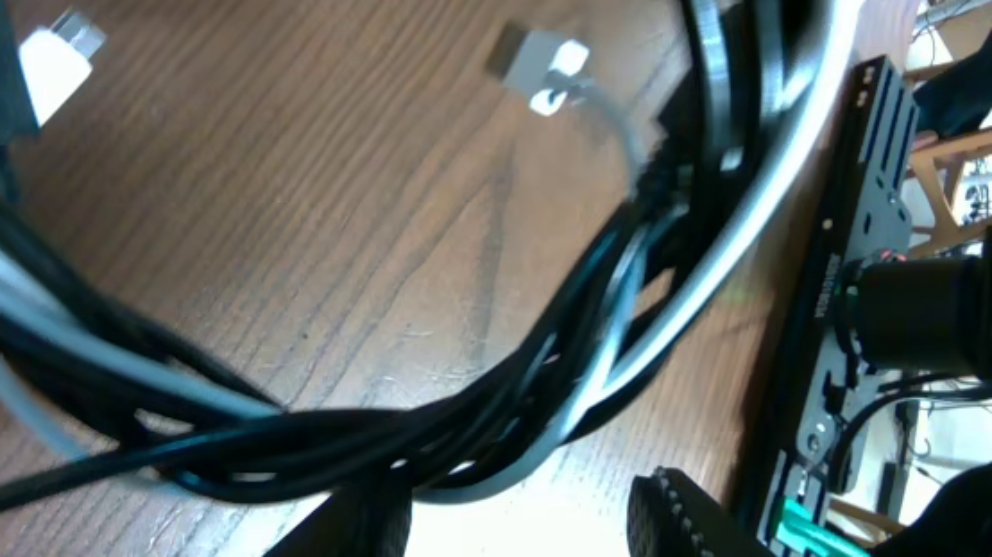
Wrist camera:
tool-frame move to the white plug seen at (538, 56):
right by 0.7 cm, up by 5.5 cm and forward by 20.4 cm
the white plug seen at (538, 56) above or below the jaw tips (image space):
above
